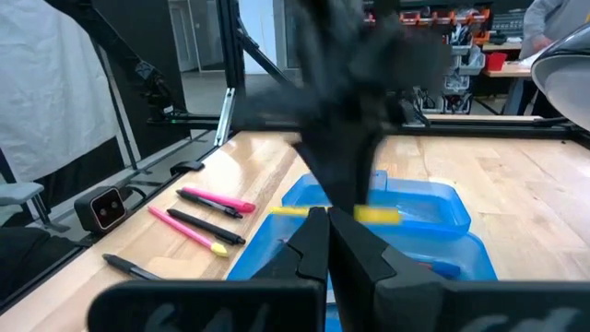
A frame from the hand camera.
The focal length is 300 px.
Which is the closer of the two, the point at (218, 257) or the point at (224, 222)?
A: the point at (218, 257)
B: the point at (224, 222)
A
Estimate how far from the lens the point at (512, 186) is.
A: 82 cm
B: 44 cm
B
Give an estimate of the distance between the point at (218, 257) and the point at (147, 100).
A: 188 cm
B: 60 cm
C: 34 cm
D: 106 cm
B
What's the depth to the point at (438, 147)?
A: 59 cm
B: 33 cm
A
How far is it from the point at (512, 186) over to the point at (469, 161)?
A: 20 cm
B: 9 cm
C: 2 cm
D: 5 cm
B
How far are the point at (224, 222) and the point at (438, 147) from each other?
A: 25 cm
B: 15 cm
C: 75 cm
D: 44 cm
D
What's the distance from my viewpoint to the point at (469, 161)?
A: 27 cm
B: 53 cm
B
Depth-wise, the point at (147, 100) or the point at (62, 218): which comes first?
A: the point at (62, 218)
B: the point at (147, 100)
B
